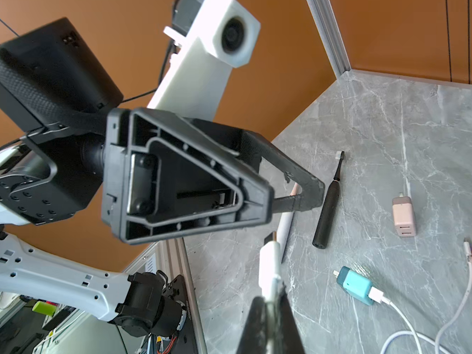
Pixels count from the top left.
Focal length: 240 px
**Which way is the pink adapter seen at <404, 216> from the fingertips, left or right, and how far? Answer in a sentence.**
It's 19.8 centimetres to the right.

**Along the approach direction, how far must the gripper still advance to reach the pink adapter seen at <404, 216>? Tell me briefly.**
Close to 23.1 centimetres.

